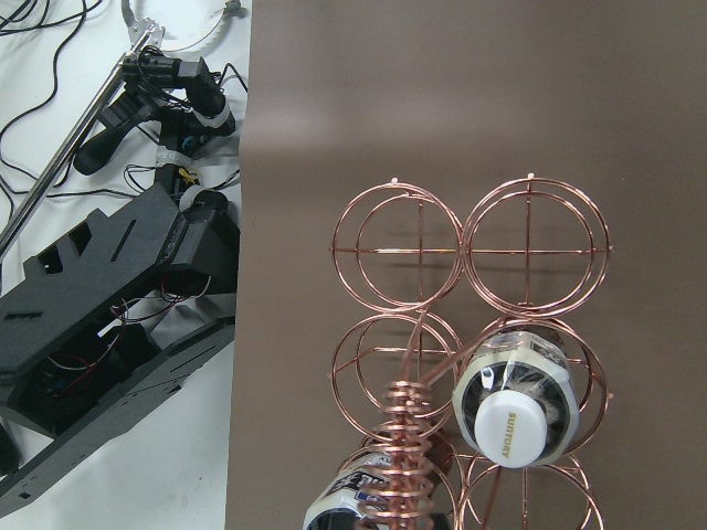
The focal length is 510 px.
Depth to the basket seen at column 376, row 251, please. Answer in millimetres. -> 474 mm
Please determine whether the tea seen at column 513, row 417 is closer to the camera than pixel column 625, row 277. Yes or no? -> Yes
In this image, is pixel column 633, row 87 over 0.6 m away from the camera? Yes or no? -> No
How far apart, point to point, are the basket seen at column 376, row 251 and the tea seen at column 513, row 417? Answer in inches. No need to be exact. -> 9 in
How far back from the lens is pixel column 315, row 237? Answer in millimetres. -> 491 mm
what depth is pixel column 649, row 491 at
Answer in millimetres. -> 415 mm
